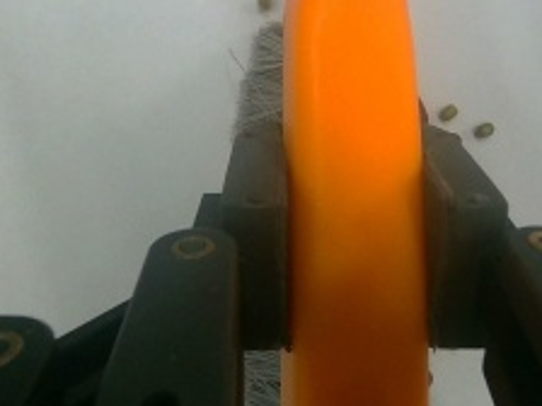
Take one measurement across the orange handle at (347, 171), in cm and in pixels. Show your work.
Actual span ~ 2.1 cm
Edges: (289, 171), (419, 171)
Span in pixels = 419 - 289 = 130 px
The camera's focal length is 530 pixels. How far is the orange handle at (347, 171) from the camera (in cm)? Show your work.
Depth = focal length * actual span / span in pixels = 530 * 2.1 / 130 = 8.6 cm
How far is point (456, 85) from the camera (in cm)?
15.0
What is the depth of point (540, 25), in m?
0.152
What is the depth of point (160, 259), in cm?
7.2
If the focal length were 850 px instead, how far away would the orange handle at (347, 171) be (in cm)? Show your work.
Depth = focal length * actual span / span in pixels = 850 * 2.1 / 130 = 13.7 cm
